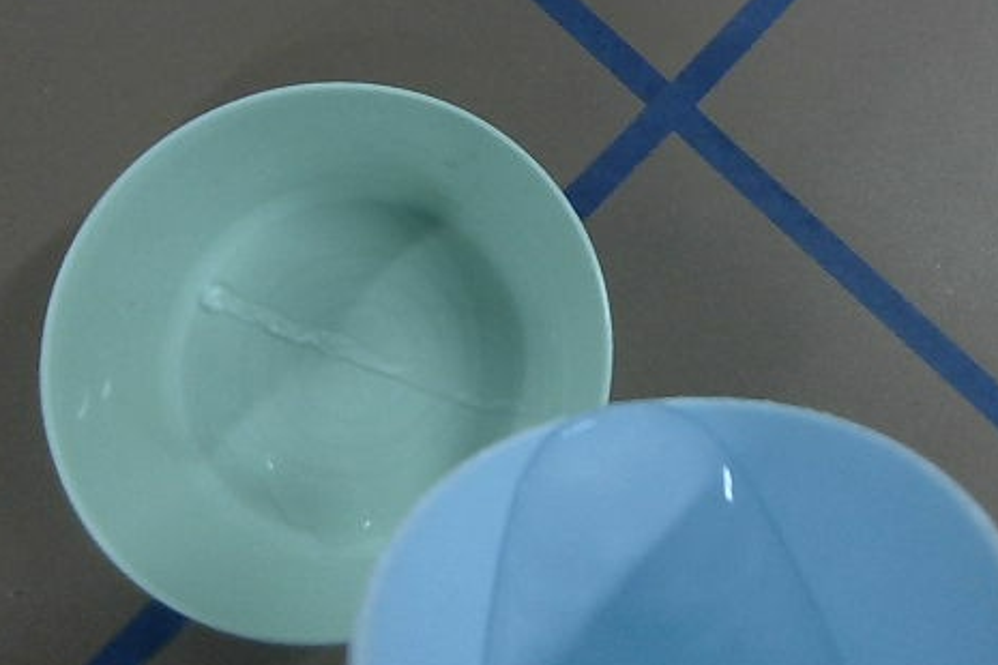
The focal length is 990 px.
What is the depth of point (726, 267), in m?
0.274
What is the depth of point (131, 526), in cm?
20.9
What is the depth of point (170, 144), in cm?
21.6
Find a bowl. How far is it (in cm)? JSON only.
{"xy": [335, 286], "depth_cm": 25.4}
